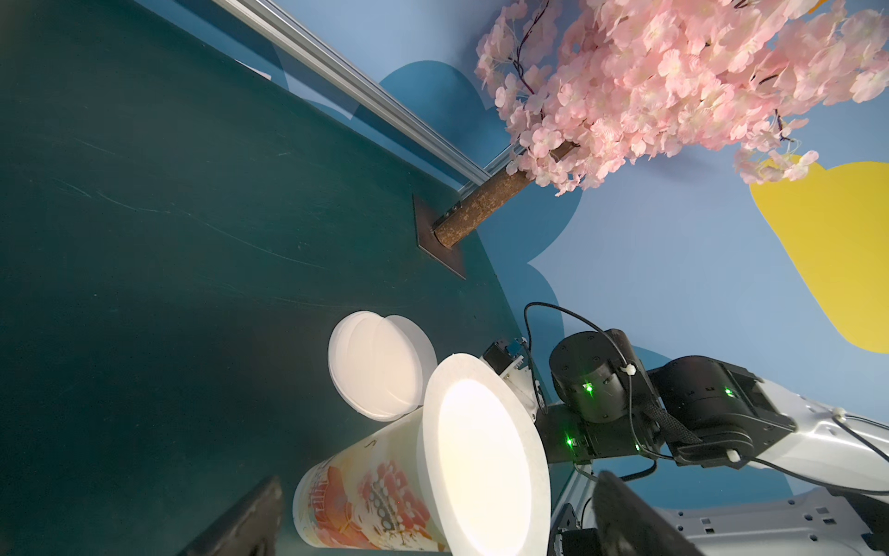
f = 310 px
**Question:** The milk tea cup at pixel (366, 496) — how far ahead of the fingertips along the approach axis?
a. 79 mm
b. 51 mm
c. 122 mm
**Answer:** b

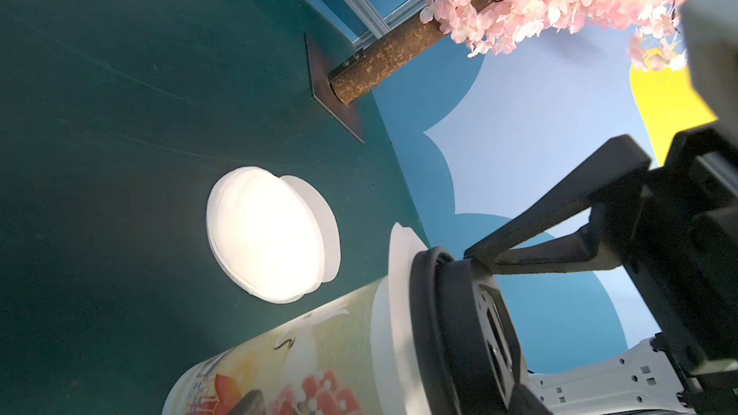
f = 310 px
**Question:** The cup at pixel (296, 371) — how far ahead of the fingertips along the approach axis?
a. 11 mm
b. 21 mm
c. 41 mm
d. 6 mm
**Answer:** b

